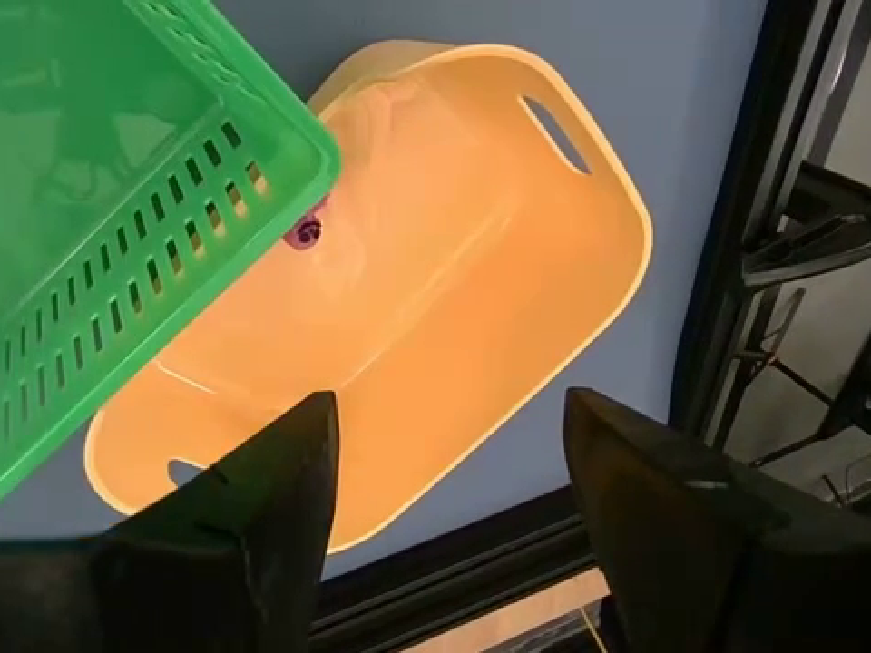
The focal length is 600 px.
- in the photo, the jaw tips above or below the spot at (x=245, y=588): above
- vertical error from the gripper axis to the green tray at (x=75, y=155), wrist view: up 43 mm
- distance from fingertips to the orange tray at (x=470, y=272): 117 mm
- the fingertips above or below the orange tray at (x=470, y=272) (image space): below
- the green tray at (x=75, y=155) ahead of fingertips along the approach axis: 67 mm
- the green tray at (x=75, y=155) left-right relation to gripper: left
